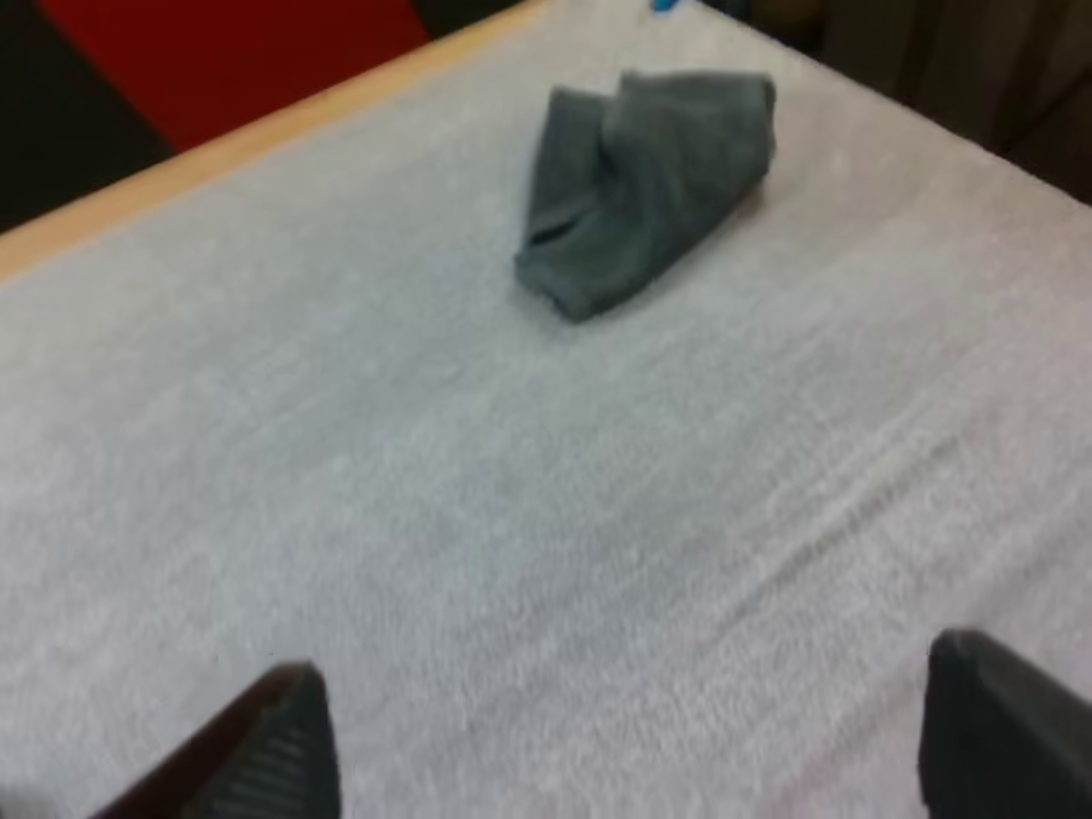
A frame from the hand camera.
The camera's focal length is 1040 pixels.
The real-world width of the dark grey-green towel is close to 12 centimetres.
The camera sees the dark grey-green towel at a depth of 54 centimetres.
